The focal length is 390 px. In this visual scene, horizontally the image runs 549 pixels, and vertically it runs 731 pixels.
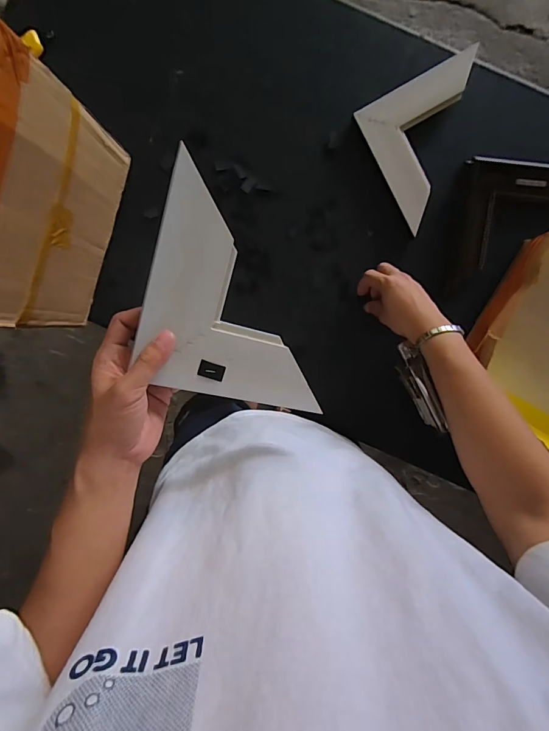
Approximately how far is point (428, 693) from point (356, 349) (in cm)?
47.8

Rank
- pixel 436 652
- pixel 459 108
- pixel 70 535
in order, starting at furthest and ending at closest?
pixel 459 108 > pixel 70 535 > pixel 436 652

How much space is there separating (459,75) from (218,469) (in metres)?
0.638

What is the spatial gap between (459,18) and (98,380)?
1.659 metres

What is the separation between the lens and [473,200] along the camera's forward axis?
0.581 meters

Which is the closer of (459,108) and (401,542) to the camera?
(401,542)

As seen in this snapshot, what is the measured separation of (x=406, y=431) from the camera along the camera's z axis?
0.624 m

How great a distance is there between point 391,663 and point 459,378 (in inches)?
12.33

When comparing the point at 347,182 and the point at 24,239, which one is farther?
the point at 347,182

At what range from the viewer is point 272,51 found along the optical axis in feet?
1.928

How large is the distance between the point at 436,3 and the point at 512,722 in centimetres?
175.0

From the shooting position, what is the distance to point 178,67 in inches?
22.98

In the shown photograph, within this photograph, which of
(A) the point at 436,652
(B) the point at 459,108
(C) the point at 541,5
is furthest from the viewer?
(C) the point at 541,5

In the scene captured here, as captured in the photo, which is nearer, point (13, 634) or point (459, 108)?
point (13, 634)

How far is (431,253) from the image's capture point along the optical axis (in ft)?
1.944

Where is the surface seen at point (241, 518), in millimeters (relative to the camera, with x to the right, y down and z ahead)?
(-29, 132, 336)

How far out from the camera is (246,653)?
0.715 ft

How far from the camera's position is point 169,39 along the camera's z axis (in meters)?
0.575

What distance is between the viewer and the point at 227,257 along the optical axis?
1.138 feet

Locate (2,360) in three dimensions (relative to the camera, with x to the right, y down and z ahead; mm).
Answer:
(-978, -16, 1402)

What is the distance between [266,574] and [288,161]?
58.4cm

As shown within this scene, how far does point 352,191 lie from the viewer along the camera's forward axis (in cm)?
60.3

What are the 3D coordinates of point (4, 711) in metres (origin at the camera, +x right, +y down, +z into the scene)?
(-0.170, 0.218, 0.245)
